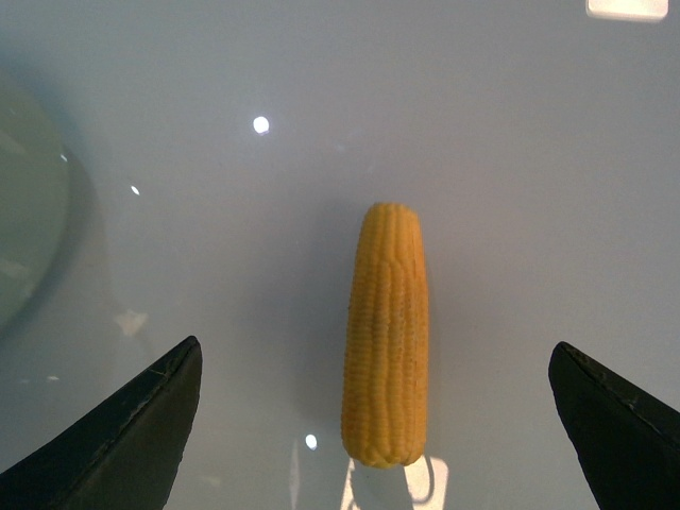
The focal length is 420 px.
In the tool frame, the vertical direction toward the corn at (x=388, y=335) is down.
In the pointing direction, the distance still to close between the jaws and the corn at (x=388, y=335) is 10.7 cm.
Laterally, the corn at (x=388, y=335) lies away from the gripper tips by 1.8 cm to the right.
